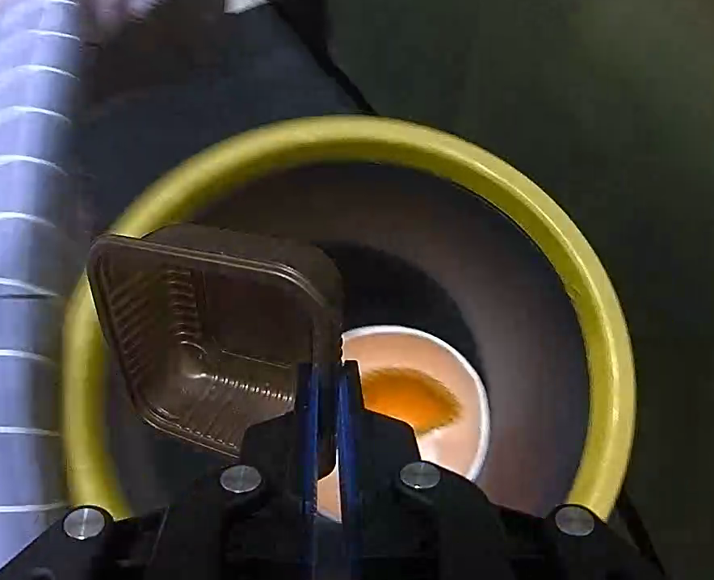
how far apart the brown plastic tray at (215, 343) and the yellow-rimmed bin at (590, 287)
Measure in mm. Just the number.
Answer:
150
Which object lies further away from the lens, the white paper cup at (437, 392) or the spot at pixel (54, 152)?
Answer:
white paper cup at (437, 392)
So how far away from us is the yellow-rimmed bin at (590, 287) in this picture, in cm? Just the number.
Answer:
19.4
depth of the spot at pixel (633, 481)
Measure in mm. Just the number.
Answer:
653
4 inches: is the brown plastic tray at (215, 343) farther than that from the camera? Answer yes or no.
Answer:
yes
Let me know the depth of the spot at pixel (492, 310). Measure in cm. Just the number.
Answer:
25.9
